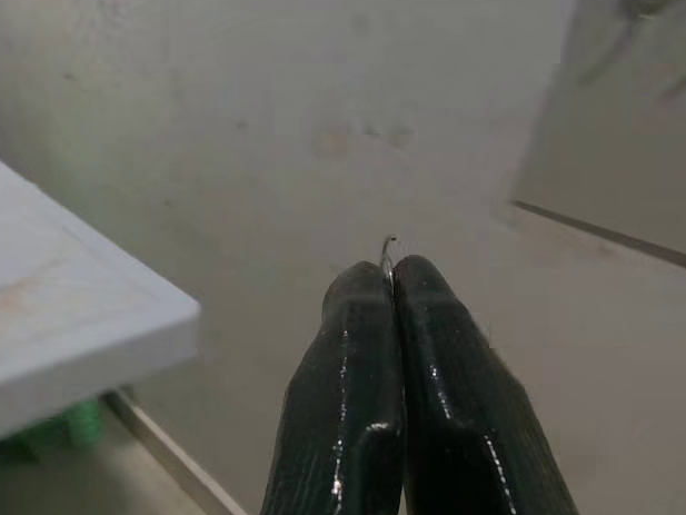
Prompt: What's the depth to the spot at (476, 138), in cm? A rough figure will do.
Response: approx. 46 cm

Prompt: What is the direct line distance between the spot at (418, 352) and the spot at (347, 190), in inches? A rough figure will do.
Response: approx. 20 in

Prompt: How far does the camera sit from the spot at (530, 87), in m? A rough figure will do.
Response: approx. 0.42 m

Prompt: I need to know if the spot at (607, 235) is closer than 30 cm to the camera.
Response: no

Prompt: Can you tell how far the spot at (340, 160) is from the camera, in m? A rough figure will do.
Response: approx. 0.57 m

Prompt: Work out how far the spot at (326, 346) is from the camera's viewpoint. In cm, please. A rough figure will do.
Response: approx. 7 cm

